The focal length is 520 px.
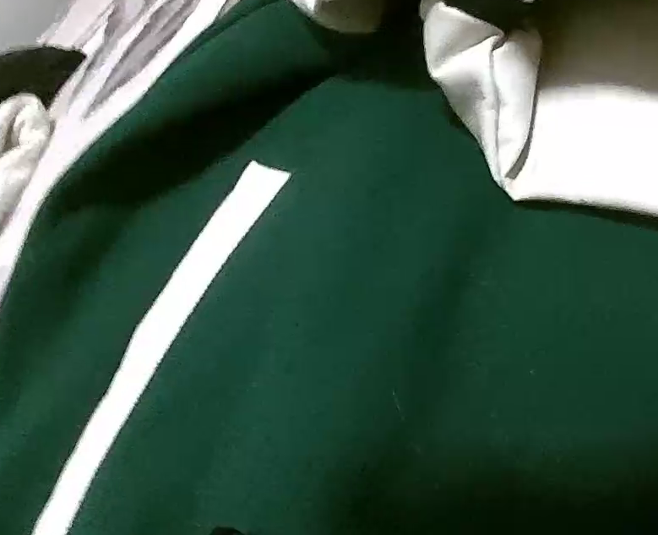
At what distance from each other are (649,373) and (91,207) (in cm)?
20.2

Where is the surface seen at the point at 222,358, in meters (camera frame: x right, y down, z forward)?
(-0.032, 0.026, 0.151)

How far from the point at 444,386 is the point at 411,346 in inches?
0.54

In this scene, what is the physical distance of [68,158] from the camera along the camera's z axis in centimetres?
33.0

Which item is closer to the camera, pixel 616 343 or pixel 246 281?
pixel 616 343

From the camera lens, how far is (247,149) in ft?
0.67

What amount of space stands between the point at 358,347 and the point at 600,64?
0.11m

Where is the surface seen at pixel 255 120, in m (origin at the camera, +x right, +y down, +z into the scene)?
(-0.032, -0.060, 0.206)

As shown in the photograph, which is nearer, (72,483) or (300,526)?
(300,526)

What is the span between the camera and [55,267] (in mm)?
191

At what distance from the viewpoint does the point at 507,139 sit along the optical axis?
13.6 centimetres

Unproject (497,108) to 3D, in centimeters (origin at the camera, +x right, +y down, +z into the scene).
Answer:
(4.4, -4.6, 13.7)

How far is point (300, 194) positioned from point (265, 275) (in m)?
0.03

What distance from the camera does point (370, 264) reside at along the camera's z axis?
5.68 inches

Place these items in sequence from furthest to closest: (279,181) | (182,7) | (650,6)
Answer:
(182,7), (279,181), (650,6)

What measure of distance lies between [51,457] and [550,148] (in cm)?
19.3

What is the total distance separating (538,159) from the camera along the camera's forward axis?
0.13 meters

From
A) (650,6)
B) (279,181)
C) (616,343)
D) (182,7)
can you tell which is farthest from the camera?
(182,7)

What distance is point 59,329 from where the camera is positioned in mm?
189

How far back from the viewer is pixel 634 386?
0.10 m

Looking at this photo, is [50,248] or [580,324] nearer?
[580,324]

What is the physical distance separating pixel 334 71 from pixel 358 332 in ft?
0.40

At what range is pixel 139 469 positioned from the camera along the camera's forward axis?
142 mm
